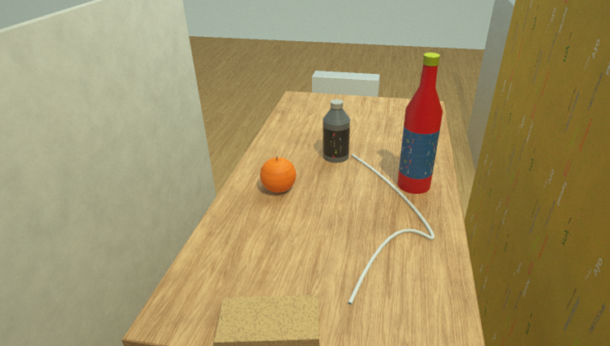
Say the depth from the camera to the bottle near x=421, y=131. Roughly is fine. The depth of the bottle near x=421, y=131 is 0.85 meters.
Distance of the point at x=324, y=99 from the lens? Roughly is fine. From where the picture was taken, the point at x=324, y=99 is about 1.40 meters away.
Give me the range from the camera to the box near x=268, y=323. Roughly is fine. The box near x=268, y=323 appears at a camera distance of 0.63 meters.
